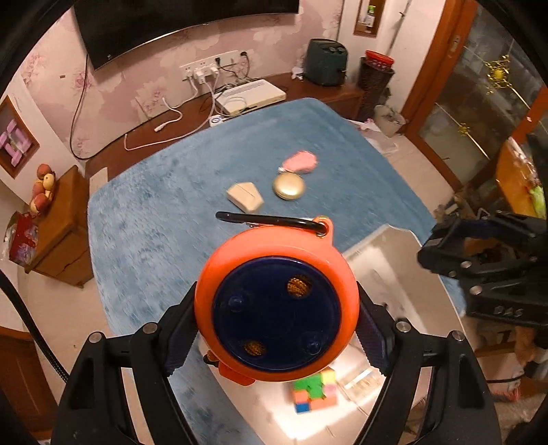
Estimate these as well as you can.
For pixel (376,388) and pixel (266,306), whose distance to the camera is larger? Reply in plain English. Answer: Comparing pixel (266,306) and pixel (376,388), the more distant object is pixel (376,388).
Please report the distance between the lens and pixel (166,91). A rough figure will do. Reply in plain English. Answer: Pixel (166,91) sits 827 mm from the camera.
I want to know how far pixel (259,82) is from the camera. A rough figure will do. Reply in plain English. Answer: Along the camera's viewing axis, pixel (259,82) is 964 mm out.
